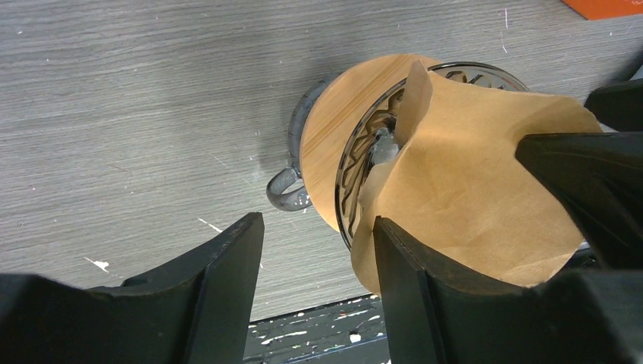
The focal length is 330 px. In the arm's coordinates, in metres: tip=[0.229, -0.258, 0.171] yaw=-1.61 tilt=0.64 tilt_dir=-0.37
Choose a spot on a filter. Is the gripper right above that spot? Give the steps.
Filter: pixel (470, 189)
Going straight down, the gripper lands at: (278, 158)
Gap right in the image ≈ 0.070 m
Gap up in the image ≈ 0.015 m, after correcting for the viewing angle (in raw pixels, the point is below the landing spot)
Image right, in the arm's axes = (cos(yaw), sin(yaw)) = (cos(-1.61), sin(-1.61)) = (-0.039, -0.999)
Image up, in the arm's axes = (-sin(yaw), cos(yaw)) = (0.999, -0.039)
Move = gap right × image right + gap up × image up = 0.070 × (-0.039, -0.999) + 0.015 × (0.999, -0.039) = (0.012, -0.071) m
New position = tip + move = (0.229, -0.258) + (0.012, -0.071) = (0.241, -0.329) m
Distance to move = √(0.012² + (-0.071)²) = 0.072 m
Lined up (within 0.02 m)? 0.072 ≥ 0.02, so no
